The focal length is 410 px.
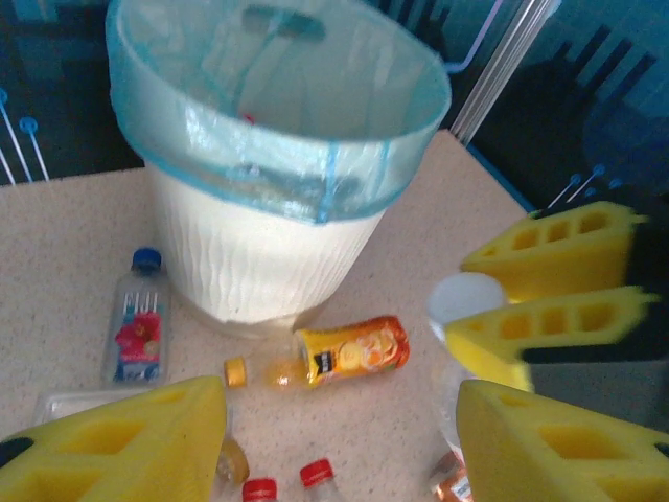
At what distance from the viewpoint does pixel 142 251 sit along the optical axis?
1.517 feet

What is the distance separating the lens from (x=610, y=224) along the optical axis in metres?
0.137

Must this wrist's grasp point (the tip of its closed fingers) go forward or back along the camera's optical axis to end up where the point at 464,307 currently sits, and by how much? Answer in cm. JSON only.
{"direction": "forward", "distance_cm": 6.4}

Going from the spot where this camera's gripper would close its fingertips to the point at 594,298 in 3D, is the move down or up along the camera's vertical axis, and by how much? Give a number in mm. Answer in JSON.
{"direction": "up", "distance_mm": 20}

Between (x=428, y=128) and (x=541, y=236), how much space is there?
158 mm

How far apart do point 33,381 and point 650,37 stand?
0.904 metres

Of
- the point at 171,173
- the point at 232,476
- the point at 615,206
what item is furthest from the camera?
the point at 232,476

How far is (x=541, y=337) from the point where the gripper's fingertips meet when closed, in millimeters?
70

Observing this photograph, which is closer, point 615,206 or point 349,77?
point 615,206

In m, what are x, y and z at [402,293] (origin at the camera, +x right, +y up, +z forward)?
(0.097, -0.061, 0.580)

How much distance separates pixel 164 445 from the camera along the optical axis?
6.3 centimetres

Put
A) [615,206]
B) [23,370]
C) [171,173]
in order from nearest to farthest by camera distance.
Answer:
[615,206] < [171,173] < [23,370]

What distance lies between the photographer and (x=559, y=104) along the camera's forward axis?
0.729 m

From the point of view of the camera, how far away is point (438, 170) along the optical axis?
2.608 feet

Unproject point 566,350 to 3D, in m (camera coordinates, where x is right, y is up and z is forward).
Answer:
(0.066, -0.029, 0.116)

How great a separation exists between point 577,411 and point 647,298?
0.059 m

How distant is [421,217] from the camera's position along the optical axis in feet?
2.281

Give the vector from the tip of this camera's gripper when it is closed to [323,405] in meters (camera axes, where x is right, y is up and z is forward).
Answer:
(-0.013, -0.137, 0.357)

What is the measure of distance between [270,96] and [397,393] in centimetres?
37.4

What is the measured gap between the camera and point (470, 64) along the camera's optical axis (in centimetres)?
77.2

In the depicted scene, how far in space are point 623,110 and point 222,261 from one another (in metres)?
0.678

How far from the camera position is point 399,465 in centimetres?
43.1

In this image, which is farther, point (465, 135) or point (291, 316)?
point (465, 135)

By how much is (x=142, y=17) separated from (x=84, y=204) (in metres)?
0.310

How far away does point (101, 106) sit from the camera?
0.501 meters

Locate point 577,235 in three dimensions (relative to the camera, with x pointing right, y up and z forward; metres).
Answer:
(0.086, 0.005, 0.143)

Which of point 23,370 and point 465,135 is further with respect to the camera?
point 465,135
